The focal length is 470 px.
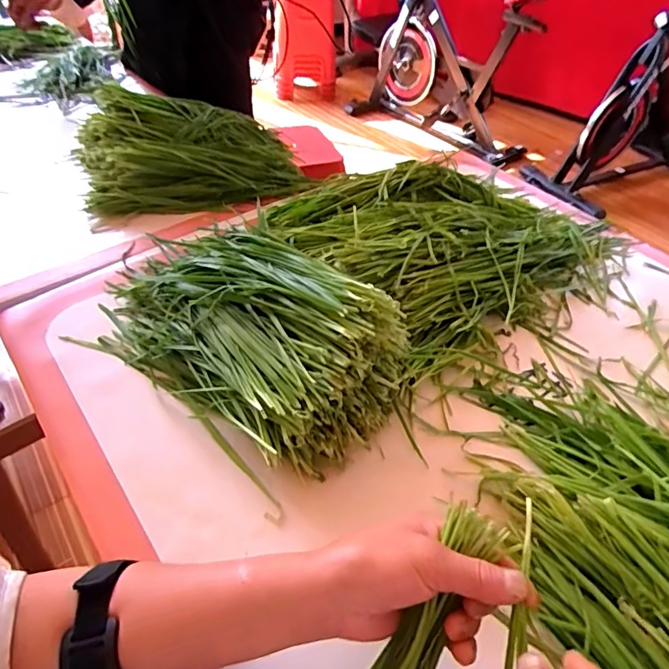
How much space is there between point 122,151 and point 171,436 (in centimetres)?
43.9

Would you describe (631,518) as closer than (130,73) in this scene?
Yes

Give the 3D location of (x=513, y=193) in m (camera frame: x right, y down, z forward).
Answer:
(0.295, -0.232, 0.779)

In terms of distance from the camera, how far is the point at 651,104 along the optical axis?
2.051m

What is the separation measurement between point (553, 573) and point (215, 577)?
242 mm

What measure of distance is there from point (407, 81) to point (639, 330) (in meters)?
2.375

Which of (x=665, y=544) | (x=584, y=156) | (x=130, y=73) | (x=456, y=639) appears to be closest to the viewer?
(x=456, y=639)

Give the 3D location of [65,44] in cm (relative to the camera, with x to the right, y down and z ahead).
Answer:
(-63.5, -68.7, 111.8)

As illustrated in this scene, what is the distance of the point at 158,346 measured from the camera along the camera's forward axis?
0.478 m

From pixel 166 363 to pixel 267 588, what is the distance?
27.2 centimetres

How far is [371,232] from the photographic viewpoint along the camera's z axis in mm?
563

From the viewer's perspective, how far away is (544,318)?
56.9cm

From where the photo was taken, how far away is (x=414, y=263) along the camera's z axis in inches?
21.06

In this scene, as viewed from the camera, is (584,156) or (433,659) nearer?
(433,659)

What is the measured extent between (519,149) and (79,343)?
8.088 feet

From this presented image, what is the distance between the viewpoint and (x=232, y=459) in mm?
416

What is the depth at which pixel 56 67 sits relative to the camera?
0.937m

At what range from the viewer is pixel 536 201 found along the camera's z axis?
2.560 feet

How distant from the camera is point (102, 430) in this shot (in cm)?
42.5

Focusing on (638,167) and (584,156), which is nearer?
(584,156)

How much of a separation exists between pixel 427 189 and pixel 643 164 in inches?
91.93

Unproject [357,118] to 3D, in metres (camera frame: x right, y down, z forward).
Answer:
(0.132, -1.225, 2.675)

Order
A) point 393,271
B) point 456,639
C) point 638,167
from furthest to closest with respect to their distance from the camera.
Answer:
1. point 638,167
2. point 393,271
3. point 456,639
